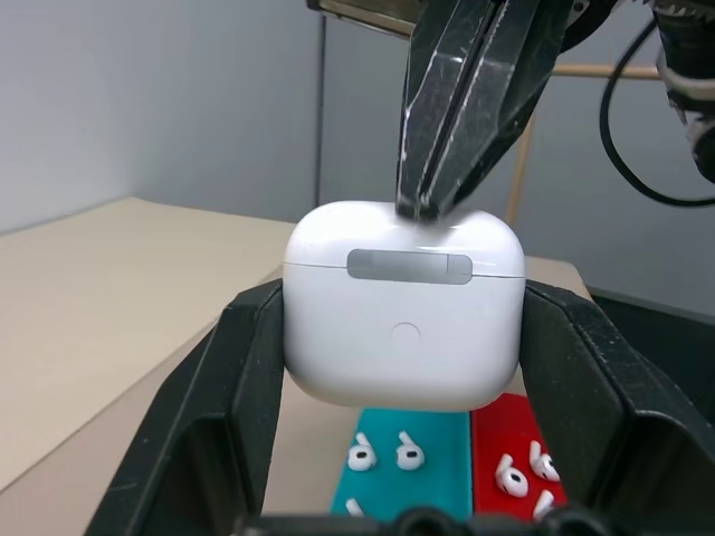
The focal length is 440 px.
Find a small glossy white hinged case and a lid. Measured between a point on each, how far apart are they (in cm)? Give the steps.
Small glossy white hinged case: pixel (403, 309), depth ~ 8.8 cm
Lid: pixel (341, 228), depth ~ 9.0 cm
Gap in the image plane ~ 2.1 cm
Depth gap = 9.0 - 8.8 = 0.2 cm
Total distance = sqrt(gap in the image plane**2 + depth gap**2) = sqrt(2.1**2 + 0.2**2) = 2.1 cm
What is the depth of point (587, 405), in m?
0.07
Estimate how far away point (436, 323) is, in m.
0.09
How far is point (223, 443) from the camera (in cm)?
6.1
